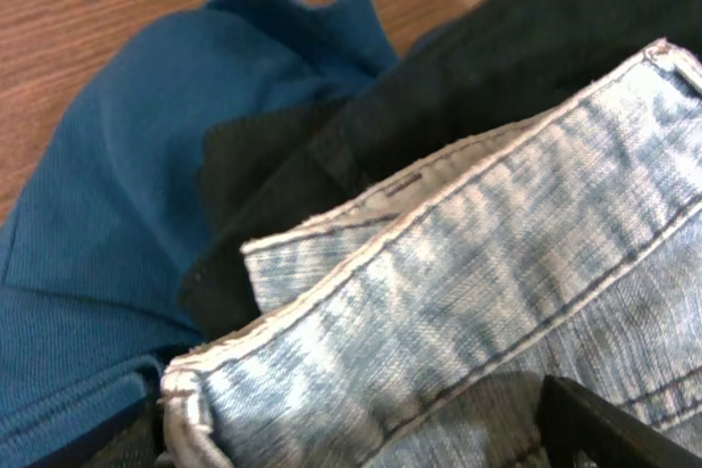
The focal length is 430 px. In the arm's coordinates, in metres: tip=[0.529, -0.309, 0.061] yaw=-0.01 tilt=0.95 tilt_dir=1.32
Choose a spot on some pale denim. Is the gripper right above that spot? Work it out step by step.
Pale denim: at (600, 264)
Where the gripper would land: (381, 394)
Gap right in the picture ≈ 0.043 m
Gap up in the picture ≈ 0.026 m
Picture right, in the arm's axes = (cos(yaw), sin(yaw)) = (cos(-0.01), sin(-0.01)) = (1.000, -0.010)
Picture up, in the arm's axes = (-sin(yaw), cos(yaw)) = (0.010, 1.000)
Move = gap right · picture right + gap up · picture up = 0.043 · (1.000, -0.010) + 0.026 · (0.010, 1.000) = (0.043, 0.026) m
New position = tip + move = (0.529, -0.309) + (0.043, 0.026) = (0.572, -0.283) m
Distance to move = √(0.043² + 0.026²) = 0.050 m
Lined up (within 0.02 m)? 0.050 ≥ 0.02, so no
